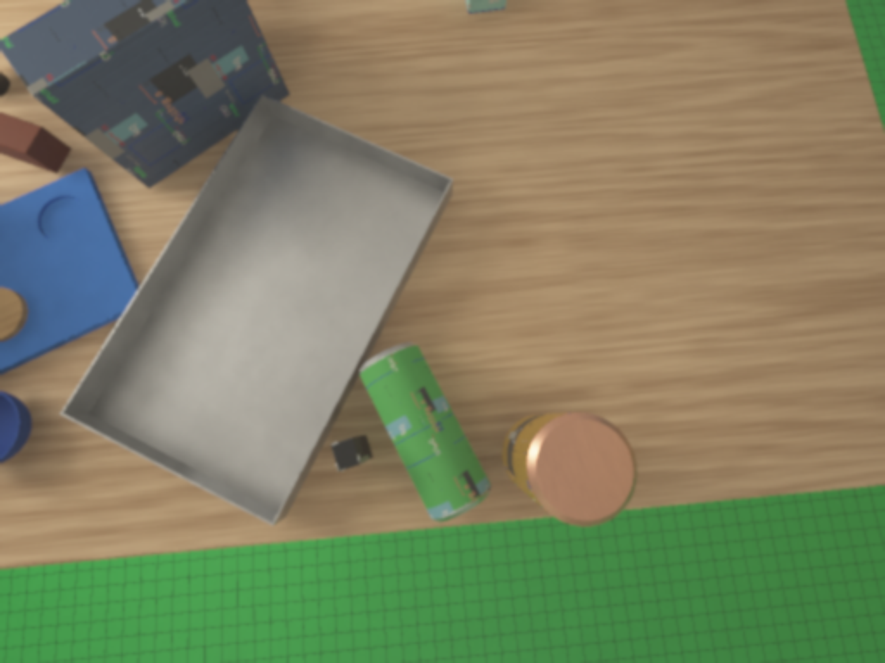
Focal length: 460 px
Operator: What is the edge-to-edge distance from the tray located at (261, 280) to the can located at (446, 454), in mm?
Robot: 5
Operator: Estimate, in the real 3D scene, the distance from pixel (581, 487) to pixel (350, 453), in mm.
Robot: 159
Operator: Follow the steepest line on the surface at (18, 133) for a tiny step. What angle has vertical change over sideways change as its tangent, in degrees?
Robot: 0
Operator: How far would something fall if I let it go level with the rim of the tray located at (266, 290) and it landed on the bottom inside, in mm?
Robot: 28
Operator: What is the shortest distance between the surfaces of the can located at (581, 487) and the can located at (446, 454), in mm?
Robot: 17
